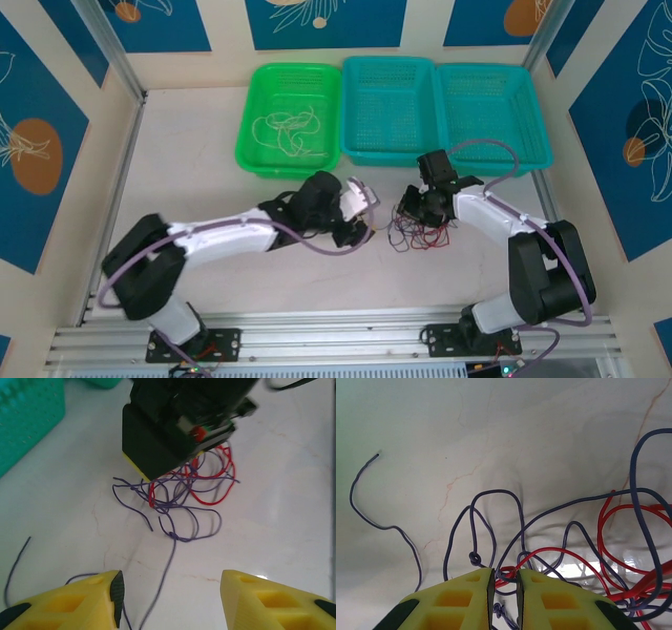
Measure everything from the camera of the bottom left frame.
Q: Please give the three-axis offset from the jaws to the teal basket at (26,415).
A: 151 millimetres to the left, 63 millimetres up, 163 millimetres forward
